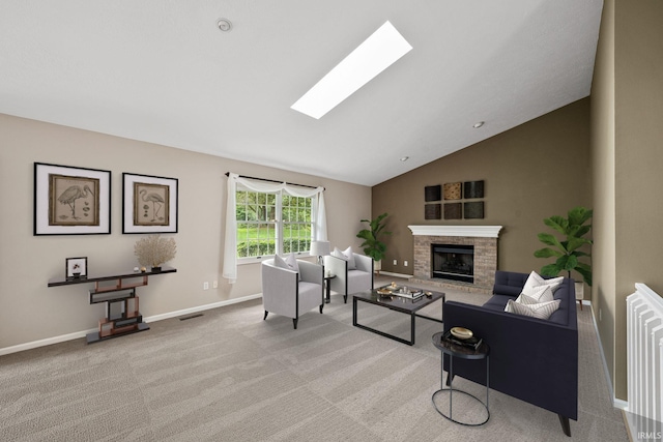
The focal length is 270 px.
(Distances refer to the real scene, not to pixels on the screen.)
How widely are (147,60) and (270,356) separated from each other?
3040 mm

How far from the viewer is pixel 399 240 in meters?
7.14

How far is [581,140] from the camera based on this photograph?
4793 mm

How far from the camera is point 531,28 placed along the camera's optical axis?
2.81m

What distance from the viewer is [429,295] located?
3646mm

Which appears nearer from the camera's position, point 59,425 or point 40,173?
point 59,425

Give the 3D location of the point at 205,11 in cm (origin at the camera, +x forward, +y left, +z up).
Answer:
(206, 95, 158)

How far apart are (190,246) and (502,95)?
5.24 m

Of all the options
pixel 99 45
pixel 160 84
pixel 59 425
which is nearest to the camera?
pixel 59 425

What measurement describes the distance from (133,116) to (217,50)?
1.50m

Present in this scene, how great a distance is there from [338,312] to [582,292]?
4.09 metres

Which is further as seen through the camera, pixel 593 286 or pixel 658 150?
pixel 593 286

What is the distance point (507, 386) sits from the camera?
1977 millimetres

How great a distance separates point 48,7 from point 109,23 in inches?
13.3

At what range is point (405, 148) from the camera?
5.39 meters

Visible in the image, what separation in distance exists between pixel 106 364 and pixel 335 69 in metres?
3.85

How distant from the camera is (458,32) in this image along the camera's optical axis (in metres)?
2.70

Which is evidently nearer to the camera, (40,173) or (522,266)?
(40,173)

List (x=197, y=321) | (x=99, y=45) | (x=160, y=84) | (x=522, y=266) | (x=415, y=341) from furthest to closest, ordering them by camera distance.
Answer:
(x=522, y=266)
(x=197, y=321)
(x=415, y=341)
(x=160, y=84)
(x=99, y=45)

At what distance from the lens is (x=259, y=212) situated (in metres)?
5.11

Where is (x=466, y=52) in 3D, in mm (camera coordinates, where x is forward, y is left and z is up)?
(2990, -1480, 1849)

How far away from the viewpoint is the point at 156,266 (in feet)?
11.8

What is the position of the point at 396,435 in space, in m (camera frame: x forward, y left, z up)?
(1.79, -0.42, -1.41)
